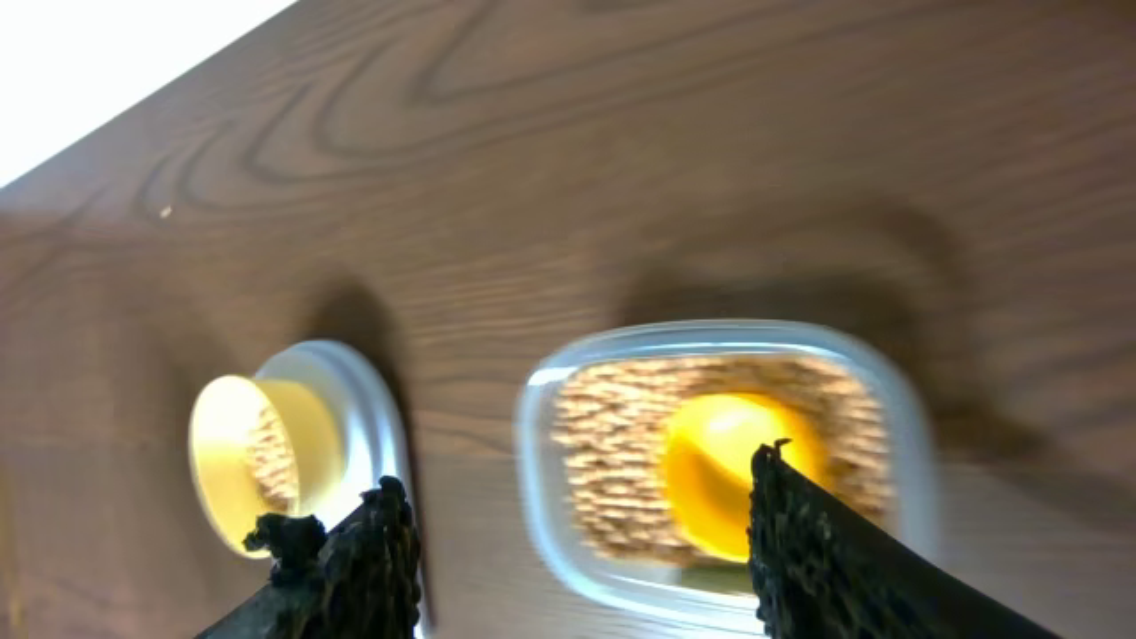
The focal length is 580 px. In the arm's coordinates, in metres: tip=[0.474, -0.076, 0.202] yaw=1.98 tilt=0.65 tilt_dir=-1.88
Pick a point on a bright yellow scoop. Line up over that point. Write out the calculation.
Bright yellow scoop: at (719, 426)
Going straight down, the gripper lands at: (759, 400)
Gap right in the picture ~ -0.016 m
Gap up in the picture ~ -0.013 m
Picture right, in the arm's axes = (cos(yaw), sin(yaw)) = (cos(1.98), sin(1.98)) = (-0.398, 0.917)
Picture up, in the arm's axes = (-sin(yaw), cos(yaw)) = (-0.917, -0.398)
Move = gap right * picture right + gap up * picture up = -0.016 * (-0.398, 0.917) + (-0.013) * (-0.917, -0.398) = (0.018, -0.009) m
Target = tip + move = (0.474, -0.076) + (0.018, -0.009) = (0.492, -0.085) m
Length of the move = sqrt(0.018**2 + (-0.009)**2) = 0.02012 m
Lined up already (within 0.02 m)? 0.02012 >= 0.02, so no
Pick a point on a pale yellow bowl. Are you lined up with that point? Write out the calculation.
Pale yellow bowl: at (235, 398)
Going straight down, the gripper lands at: (759, 400)
Gap right in the picture ~ -0.347 m
Gap up in the picture ~ -0.028 m
Picture right, in the arm's axes = (cos(yaw), sin(yaw)) = (cos(1.98), sin(1.98)) = (-0.398, 0.917)
Picture up, in the arm's axes = (-sin(yaw), cos(yaw)) = (-0.917, -0.398)
Move = gap right * picture right + gap up * picture up = -0.347 * (-0.398, 0.917) + (-0.028) * (-0.917, -0.398) = (0.164, -0.307) m
Target = tip + move = (0.474, -0.076) + (0.164, -0.307) = (0.638, -0.383) m
Length of the move = sqrt(0.164**2 + (-0.307)**2) = 0.348 m
Lined up (within 0.02 m)? 0.348 >= 0.02, so no
